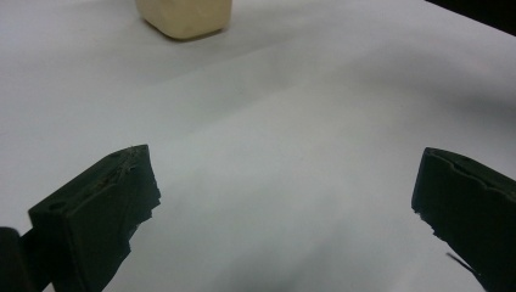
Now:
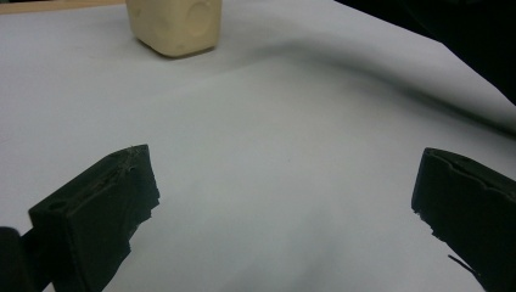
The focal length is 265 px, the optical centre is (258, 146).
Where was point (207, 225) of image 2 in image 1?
[211, 230]
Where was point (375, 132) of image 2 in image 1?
[397, 126]
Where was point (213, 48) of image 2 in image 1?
[224, 29]
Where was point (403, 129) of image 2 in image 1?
[429, 123]
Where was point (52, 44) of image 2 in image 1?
[56, 25]
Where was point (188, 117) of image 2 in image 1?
[194, 108]
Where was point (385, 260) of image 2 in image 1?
[402, 275]
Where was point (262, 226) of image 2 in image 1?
[269, 233]
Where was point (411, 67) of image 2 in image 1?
[442, 50]
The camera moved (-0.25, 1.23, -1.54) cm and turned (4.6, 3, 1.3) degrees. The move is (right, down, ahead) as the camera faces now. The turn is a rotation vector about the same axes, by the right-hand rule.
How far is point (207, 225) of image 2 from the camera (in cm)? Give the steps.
Match in image 1: (211, 230)
Lens distortion: small
Corrected for the turn = (211, 230) rotated by (-4.6, -3, -1.3) degrees = (197, 256)
Disparity in y = 256 − 225 = 31 px
Pixels from centre = 256 − 146 = 110 px
Depth = (focal length × move down − pixels from centre × move ahead) / disparity = (265 × 1.23 − 110 × (-1.54)) / 31 = (325.95 − (-169.4)) / 31 = 495.35 / 31 = 16.0 cm
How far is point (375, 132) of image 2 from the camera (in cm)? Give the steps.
Match in image 1: (397, 126)
Lens distortion: small
Corrected for the turn = (397, 126) rotated by (-4.6, -3, -1.3) degrees = (379, 145)
Disparity in y = 145 − 132 = 13 px
Pixels from centre = 145 − 146 = -1 px
Depth = (focal length × move down − pixels from centre × move ahead) / disparity = (265 × 1.23 − (-1) × (-1.54)) / 13 = (325.95 − 1.54) / 13 = 324.41 / 13 = 25.0 cm
